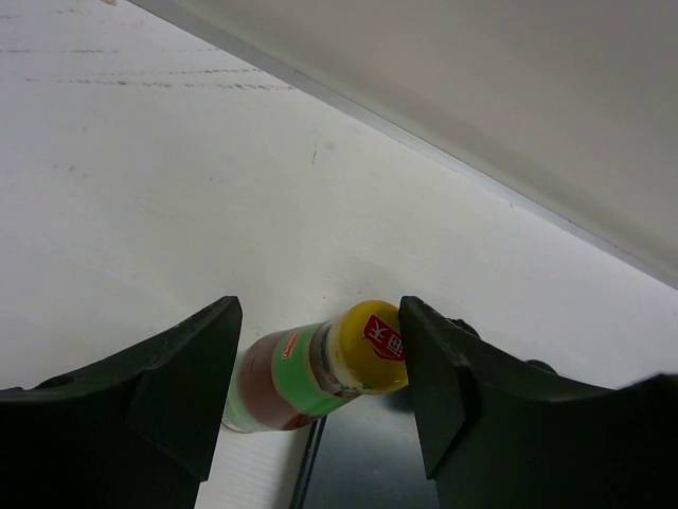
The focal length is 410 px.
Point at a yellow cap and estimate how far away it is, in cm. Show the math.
Pixel: (371, 345)
Edges: (363, 302), (375, 393)
Apparent size = √((375 − 363)² + (393 − 302)²) = 92 px
True size ≈ 3.1 cm
Distance from the camera = focal length × true size / apparent size = 410 × 3.1 / 92 = 13.8 cm
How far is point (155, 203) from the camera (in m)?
0.326
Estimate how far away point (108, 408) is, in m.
0.066
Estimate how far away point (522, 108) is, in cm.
37.8
